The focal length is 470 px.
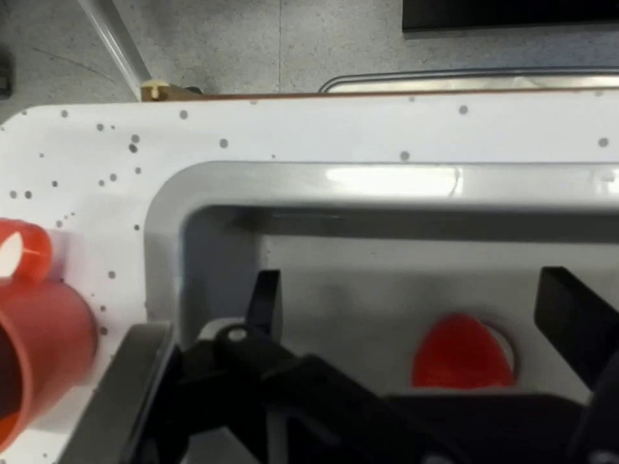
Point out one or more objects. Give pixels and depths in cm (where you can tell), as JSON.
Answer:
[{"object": "red mug", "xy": [57, 334], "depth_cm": 16.9}, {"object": "sink", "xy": [280, 183], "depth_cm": 16.7}, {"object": "orange plush", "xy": [463, 355]}]

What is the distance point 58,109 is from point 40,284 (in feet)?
0.219

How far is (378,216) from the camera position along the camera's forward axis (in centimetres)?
22.4

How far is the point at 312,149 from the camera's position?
0.166m

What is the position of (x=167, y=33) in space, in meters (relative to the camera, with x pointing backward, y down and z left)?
(-0.751, -0.310, 0.220)

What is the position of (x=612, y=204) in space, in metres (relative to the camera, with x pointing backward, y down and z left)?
(-0.143, -0.009, -0.094)

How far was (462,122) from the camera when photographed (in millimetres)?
153

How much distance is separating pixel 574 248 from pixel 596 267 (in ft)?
0.042

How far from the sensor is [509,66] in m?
0.655

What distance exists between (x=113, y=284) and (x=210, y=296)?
37mm

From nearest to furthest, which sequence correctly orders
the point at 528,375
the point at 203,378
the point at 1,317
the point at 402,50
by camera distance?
the point at 203,378 < the point at 1,317 < the point at 528,375 < the point at 402,50

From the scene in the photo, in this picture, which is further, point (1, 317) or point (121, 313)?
point (121, 313)

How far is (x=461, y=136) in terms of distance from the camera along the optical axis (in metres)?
0.153

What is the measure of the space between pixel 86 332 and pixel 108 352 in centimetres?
1.3

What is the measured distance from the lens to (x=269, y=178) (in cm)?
16.8

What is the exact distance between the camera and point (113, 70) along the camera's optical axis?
77.4 centimetres

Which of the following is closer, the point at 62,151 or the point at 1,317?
the point at 1,317

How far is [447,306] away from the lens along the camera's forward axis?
0.222 meters
